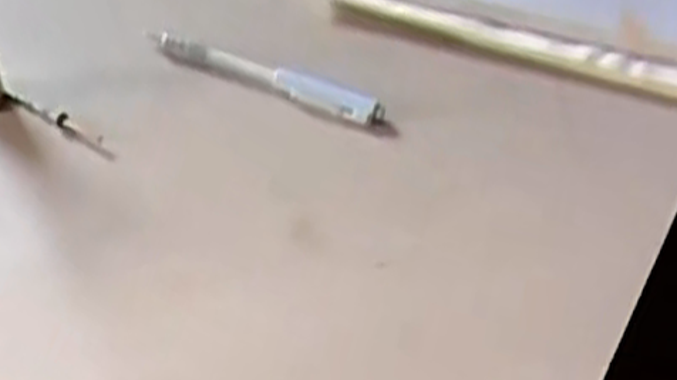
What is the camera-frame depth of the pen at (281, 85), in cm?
54.3
